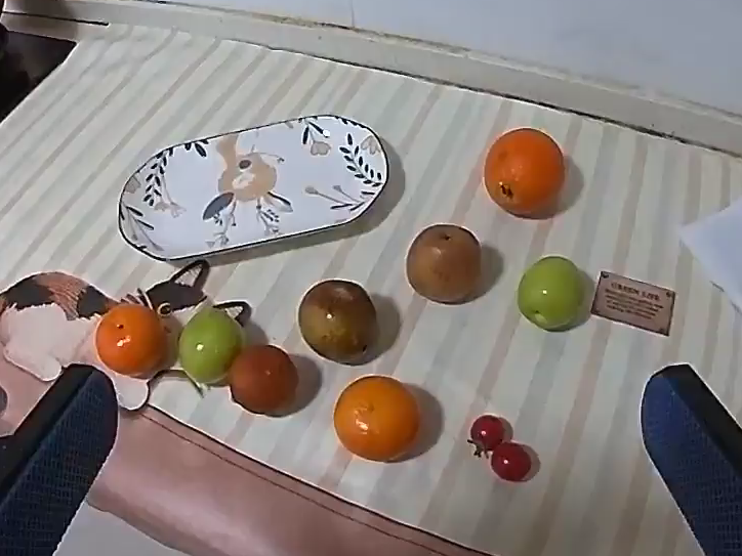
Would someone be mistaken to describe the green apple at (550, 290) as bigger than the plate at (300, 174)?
yes
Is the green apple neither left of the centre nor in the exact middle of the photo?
yes
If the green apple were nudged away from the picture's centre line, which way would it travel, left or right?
right
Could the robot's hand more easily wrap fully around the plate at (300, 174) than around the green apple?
no
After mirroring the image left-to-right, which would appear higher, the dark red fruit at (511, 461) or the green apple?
the green apple
